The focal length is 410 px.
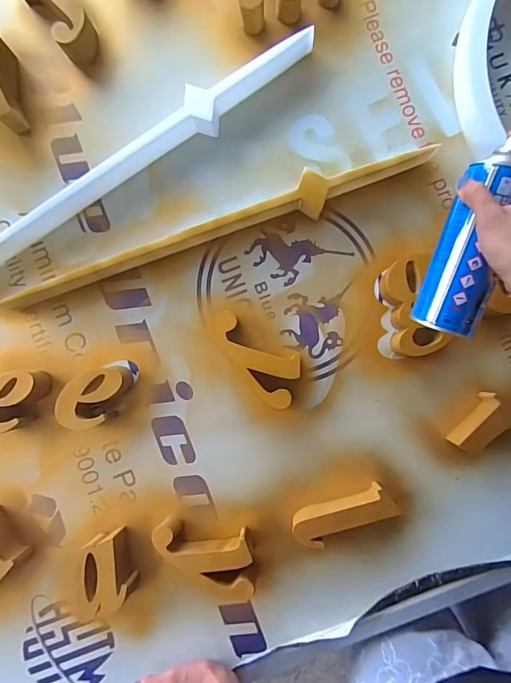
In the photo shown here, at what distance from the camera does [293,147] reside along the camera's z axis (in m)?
0.56

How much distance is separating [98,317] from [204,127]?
294mm

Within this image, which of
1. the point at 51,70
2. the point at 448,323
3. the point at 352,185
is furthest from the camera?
the point at 51,70

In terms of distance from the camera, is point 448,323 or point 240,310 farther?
point 240,310

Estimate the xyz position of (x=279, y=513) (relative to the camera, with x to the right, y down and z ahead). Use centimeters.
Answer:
(3.2, 22.1, 52.2)

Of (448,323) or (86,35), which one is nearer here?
(448,323)

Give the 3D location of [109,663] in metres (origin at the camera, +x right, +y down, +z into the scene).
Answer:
(-0.191, 0.423, 0.538)

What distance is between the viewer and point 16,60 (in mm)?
581

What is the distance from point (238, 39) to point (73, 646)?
858 mm

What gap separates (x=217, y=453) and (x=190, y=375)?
0.11m

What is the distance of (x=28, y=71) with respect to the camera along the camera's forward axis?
583 millimetres

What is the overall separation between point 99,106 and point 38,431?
1.510ft

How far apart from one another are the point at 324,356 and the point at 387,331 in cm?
8.9

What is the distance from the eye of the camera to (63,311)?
56.4cm

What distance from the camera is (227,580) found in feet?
1.62

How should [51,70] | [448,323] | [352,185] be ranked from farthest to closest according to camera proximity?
[51,70]
[352,185]
[448,323]

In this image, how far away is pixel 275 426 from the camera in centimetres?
52.9

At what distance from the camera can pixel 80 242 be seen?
1.868ft

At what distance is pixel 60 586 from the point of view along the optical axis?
21.50 inches

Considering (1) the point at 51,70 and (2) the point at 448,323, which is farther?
(1) the point at 51,70

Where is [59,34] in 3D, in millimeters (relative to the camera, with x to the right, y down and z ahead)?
(-254, -398, 542)

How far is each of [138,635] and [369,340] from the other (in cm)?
49.6

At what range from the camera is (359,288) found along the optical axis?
21.21 inches
